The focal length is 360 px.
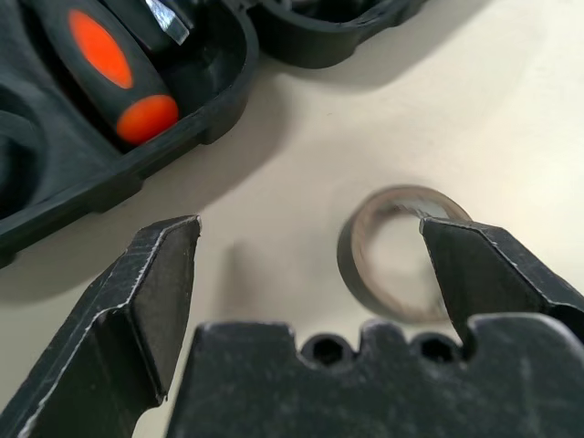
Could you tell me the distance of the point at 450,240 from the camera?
9.1 cm

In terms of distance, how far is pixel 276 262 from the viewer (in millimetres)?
124

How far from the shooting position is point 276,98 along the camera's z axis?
143mm

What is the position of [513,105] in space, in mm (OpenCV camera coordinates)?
(93, -46, 150)

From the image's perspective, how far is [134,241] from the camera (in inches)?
2.94

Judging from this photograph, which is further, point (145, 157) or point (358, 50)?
point (358, 50)

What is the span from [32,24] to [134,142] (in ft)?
0.167

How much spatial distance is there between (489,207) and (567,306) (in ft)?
0.280

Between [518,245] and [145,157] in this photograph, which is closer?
[518,245]

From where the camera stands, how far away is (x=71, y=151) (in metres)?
0.101

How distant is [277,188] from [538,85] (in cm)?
12.0

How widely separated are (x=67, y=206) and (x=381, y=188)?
0.103 metres

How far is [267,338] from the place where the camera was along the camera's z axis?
0.176 ft

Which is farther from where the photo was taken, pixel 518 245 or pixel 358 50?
pixel 358 50

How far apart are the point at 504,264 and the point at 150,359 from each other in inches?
2.68

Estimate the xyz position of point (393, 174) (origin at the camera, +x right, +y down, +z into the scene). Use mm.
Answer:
(40, -16, 139)

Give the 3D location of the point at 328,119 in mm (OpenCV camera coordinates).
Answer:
(16, -38, 142)

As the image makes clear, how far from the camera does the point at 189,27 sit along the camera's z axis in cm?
12.8

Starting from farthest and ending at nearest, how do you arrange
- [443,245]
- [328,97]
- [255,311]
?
[328,97] → [255,311] → [443,245]

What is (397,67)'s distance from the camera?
15.0 cm

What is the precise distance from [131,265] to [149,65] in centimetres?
8.1

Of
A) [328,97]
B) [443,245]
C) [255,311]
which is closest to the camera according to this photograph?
[443,245]

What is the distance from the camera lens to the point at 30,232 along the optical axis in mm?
96
